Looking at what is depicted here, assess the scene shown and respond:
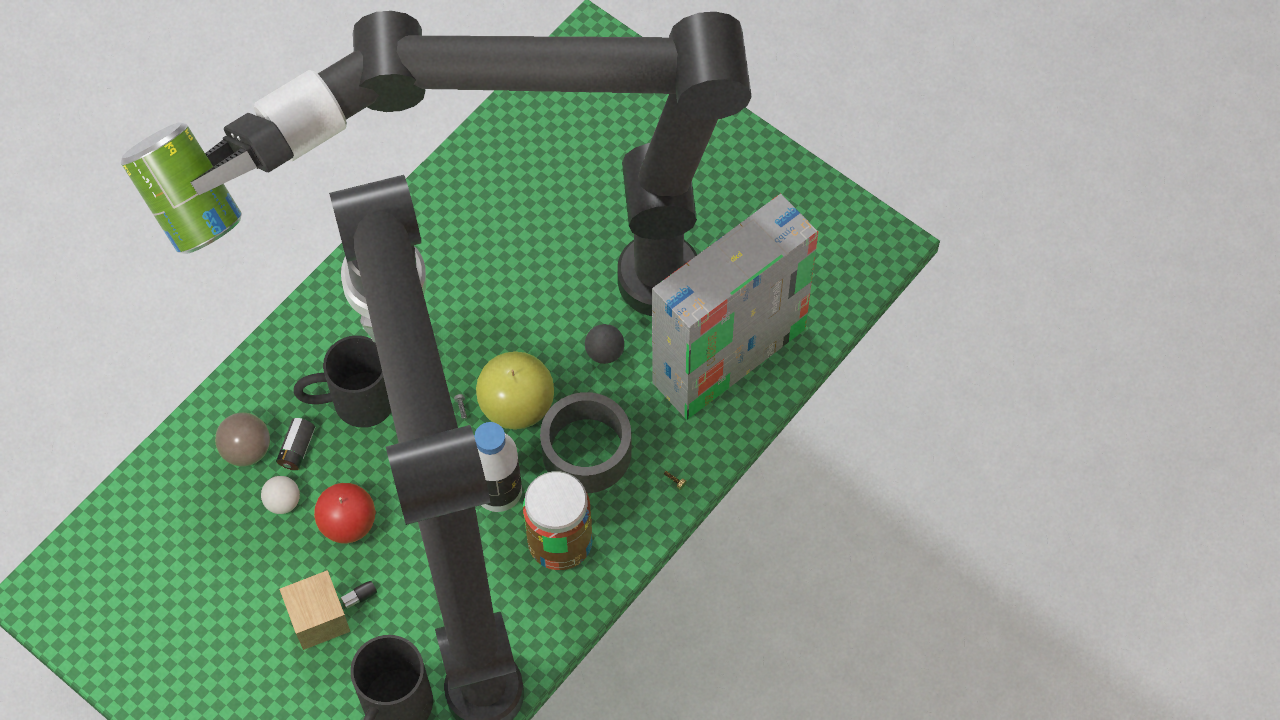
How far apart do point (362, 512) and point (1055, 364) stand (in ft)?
4.184

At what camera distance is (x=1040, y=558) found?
308.9 cm

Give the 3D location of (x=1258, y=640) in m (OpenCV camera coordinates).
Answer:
(0.834, 0.378, 3.035)

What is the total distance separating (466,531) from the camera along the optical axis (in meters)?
1.747

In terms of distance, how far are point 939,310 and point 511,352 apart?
105.5 centimetres

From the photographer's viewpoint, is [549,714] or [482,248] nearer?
[482,248]

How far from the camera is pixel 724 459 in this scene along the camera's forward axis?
238.2cm

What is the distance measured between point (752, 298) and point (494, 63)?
352 millimetres

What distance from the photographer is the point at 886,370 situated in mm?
3215

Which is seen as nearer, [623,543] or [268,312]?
[623,543]

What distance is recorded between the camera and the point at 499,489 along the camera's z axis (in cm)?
230.4

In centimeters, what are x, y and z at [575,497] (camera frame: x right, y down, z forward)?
(-6.4, 13.7, 223.9)

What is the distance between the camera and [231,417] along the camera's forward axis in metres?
2.352

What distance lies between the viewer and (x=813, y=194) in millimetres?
2523

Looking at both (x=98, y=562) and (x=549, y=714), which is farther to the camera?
(x=549, y=714)

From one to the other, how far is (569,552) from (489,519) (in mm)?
115

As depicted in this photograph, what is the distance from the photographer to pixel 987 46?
3.455 metres

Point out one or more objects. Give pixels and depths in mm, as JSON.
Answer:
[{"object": "box", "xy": [732, 306], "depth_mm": 2242}]
